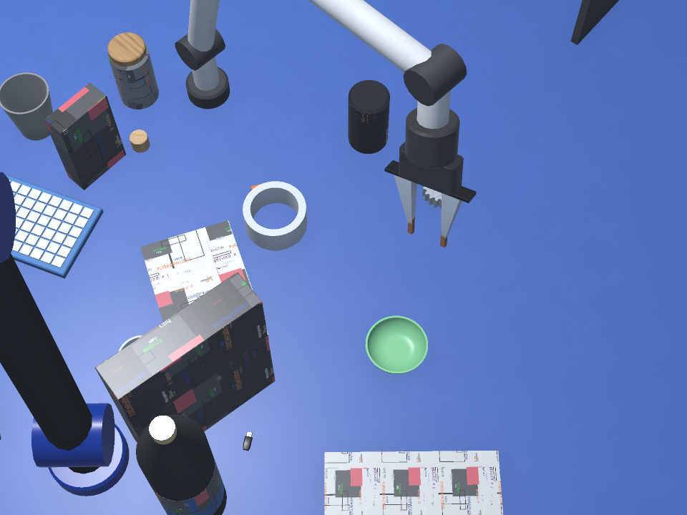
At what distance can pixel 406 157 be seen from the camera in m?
1.474

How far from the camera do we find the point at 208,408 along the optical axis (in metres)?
1.519

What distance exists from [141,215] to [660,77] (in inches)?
36.06

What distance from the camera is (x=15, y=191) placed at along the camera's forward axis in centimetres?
174.8

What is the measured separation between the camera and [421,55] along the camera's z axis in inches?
53.53

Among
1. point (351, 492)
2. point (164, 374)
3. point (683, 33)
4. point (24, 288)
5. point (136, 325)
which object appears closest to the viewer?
point (24, 288)

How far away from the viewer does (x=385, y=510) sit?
1.490 metres

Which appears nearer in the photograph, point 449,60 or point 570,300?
point 449,60

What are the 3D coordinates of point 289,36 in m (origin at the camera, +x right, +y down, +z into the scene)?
(-0.096, -0.392, 1.915)

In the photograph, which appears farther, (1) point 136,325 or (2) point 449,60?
(1) point 136,325

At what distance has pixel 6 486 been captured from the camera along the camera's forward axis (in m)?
1.538

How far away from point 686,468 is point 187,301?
2.534 feet

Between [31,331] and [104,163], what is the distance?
0.639 meters

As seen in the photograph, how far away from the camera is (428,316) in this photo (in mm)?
1660

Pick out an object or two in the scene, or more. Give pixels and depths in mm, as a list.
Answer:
- box (86, 136): 1678 mm

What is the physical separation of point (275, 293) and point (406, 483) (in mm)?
366

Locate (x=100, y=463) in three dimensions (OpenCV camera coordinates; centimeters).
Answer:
(-32.3, 27.4, 143.9)

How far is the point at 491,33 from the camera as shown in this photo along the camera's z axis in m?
1.916
